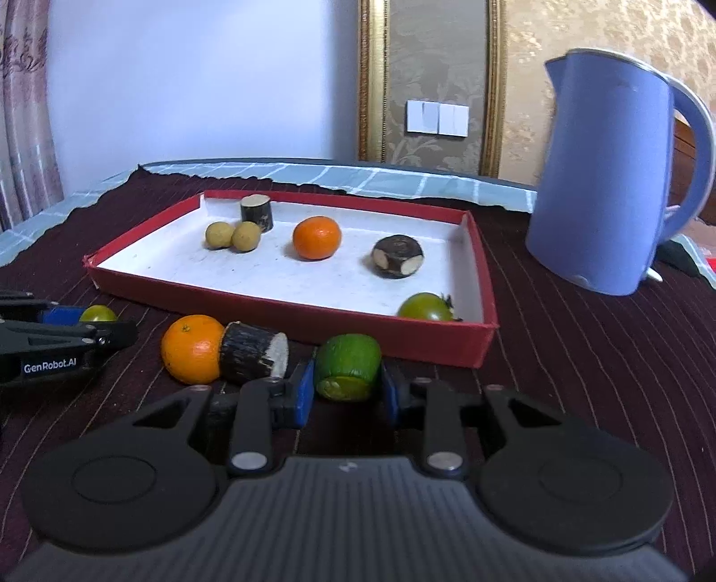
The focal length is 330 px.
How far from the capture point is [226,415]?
0.09m

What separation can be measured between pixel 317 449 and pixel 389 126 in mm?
860

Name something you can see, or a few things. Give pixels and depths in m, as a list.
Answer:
- dark sugarcane stub (252, 359): 0.151 m
- blue kettle (608, 175): 0.215 m
- green tomato (425, 307): 0.186 m

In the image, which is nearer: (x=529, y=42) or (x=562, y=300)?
(x=562, y=300)

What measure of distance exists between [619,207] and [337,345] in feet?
0.91

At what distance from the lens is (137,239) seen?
0.29m

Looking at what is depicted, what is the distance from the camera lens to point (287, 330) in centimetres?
19.8

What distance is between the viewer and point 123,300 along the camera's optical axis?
0.24 meters

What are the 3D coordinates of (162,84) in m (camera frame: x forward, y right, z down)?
(0.840, -0.611, -0.659)

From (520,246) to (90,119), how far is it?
1411 millimetres

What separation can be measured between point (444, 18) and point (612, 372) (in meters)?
0.92

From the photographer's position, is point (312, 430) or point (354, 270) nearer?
point (312, 430)

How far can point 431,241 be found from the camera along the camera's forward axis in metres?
0.33

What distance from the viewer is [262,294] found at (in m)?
0.25

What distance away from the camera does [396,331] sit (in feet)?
0.58

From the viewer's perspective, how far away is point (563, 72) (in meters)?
0.23

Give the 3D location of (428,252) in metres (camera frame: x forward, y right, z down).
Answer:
(0.309, 0.077, -0.029)

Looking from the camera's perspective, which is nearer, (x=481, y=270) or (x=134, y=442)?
(x=134, y=442)
